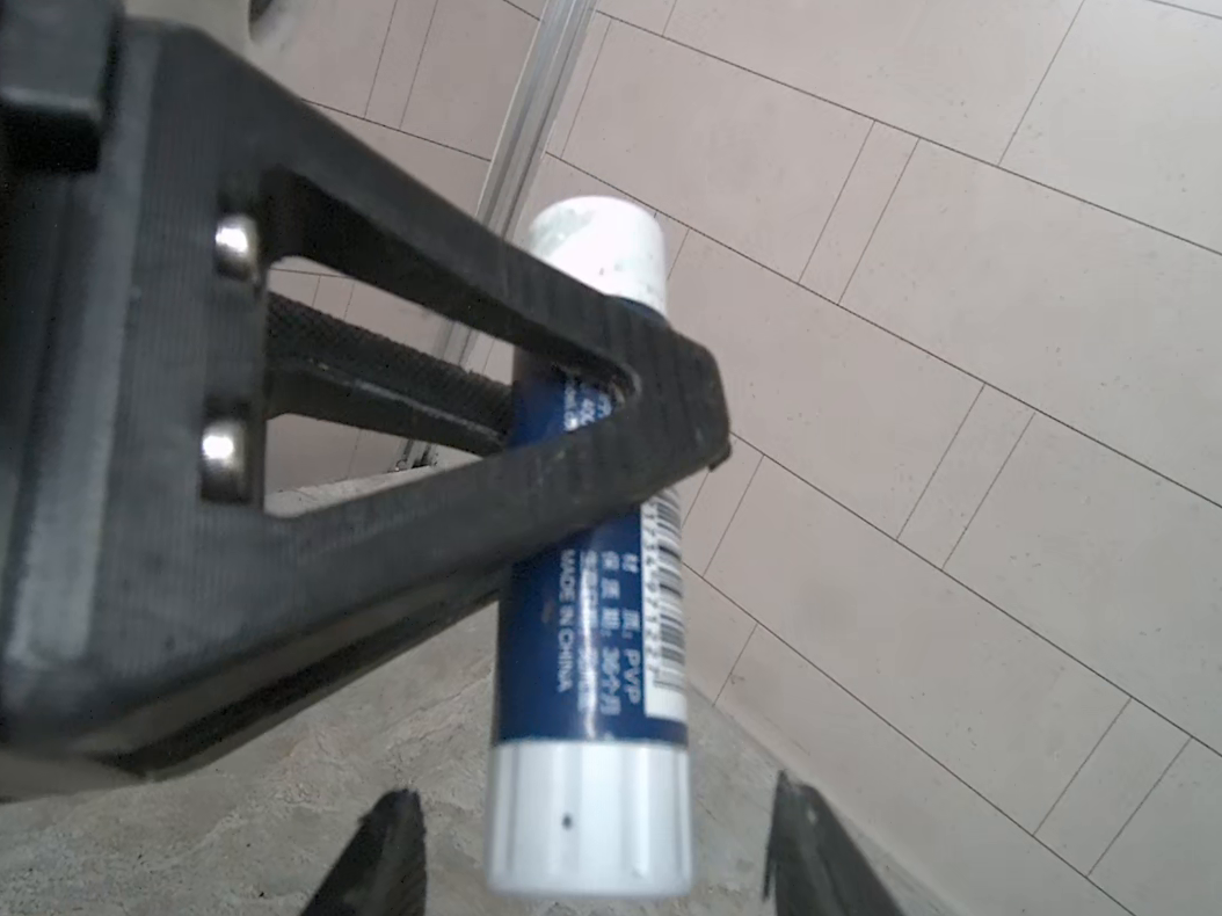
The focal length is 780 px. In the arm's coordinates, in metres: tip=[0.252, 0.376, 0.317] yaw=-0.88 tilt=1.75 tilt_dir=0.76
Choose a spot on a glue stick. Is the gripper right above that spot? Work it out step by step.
Glue stick: at (591, 638)
Going straight down, the gripper lands at: (585, 837)
Offset right in the image: about -0.007 m
Offset up in the image: about 0.007 m
Image right, in the arm's axes = (cos(yaw), sin(yaw)) = (cos(-0.88), sin(-0.88)) = (0.637, -0.771)
Image up, in the arm's axes = (-sin(yaw), cos(yaw)) = (0.771, 0.637)
Move = offset right * image right + offset up * image up = -0.007 * (0.637, -0.771) + 0.007 * (0.771, 0.637) = (0.001, 0.010) m
Goal = tip + move = (0.252, 0.376) + (0.001, 0.010) = (0.253, 0.386) m
Length of the move = sqrt(0.001^2 + 0.010^2) = 0.010 m
Lined up (within 0.02 m)? 0.010 < 0.02, so yes
